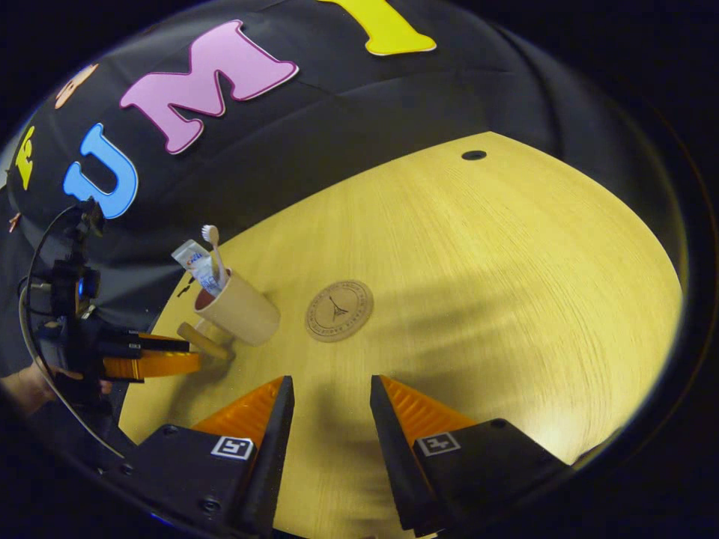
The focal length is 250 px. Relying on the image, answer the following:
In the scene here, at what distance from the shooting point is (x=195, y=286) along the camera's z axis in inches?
24.20

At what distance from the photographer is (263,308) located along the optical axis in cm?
29.8

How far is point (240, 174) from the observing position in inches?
19.98

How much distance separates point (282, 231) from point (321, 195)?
15.0 centimetres

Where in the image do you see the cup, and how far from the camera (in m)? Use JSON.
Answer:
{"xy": [243, 311], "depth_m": 0.269}

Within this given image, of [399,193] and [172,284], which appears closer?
[399,193]

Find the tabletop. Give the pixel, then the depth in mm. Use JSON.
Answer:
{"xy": [514, 284], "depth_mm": 204}

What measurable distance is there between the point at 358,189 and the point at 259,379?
47.0 centimetres

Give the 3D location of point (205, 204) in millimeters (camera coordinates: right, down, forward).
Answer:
(-421, -213, 552)

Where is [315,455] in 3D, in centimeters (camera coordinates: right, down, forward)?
(-3.1, 19.7, 15.8)

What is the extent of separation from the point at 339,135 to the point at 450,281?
454 mm

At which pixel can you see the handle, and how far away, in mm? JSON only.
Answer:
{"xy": [203, 340], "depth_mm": 267}

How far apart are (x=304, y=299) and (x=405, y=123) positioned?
1.663 ft

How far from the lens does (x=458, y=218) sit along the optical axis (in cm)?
30.9

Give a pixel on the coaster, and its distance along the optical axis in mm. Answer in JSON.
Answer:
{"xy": [340, 309], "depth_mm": 287}

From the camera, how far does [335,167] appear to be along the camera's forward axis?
0.555m

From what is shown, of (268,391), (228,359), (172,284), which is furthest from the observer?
(172,284)

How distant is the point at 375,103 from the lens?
42.0 cm

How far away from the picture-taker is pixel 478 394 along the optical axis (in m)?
0.152

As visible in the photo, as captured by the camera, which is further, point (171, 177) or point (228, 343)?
point (171, 177)

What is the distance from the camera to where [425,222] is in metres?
0.335
